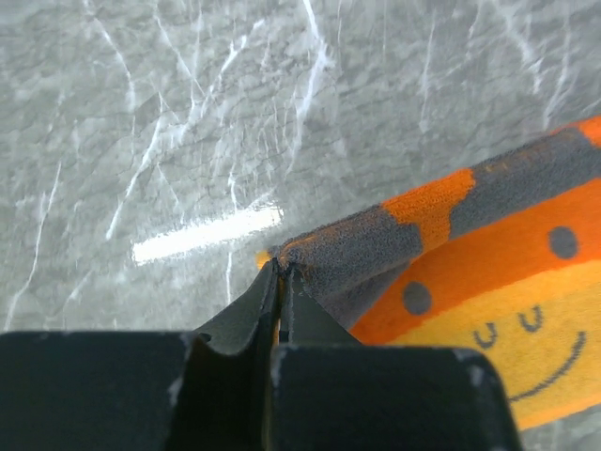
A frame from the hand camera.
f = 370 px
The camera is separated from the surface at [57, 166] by 0.231 metres.
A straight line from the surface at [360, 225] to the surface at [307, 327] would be 0.080 metres long.
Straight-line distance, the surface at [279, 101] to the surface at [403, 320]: 0.155 metres.
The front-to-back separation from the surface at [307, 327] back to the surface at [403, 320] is 0.138 metres.
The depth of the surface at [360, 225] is 0.156 metres.
